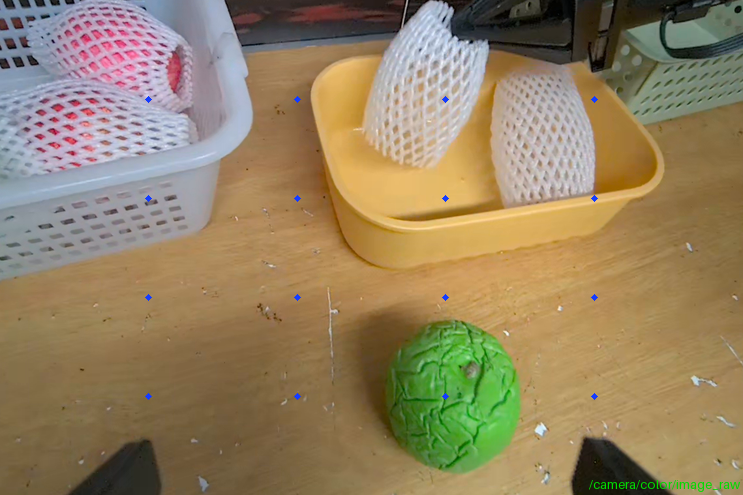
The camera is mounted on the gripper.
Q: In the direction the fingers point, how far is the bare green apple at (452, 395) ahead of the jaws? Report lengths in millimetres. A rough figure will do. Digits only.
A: 86
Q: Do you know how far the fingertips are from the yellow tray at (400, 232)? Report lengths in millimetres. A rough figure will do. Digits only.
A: 173
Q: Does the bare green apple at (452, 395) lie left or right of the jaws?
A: right
